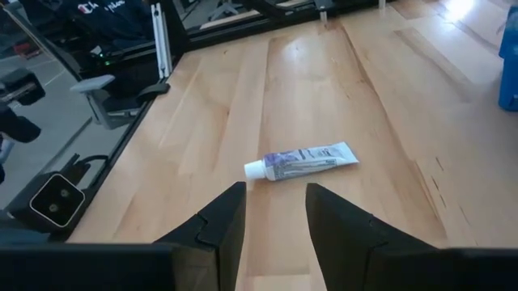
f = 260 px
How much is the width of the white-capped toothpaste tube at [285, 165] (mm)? approx. 24 mm
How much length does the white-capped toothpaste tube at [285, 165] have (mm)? approx. 101 mm
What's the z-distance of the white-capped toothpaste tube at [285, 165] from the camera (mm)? approx. 242 mm
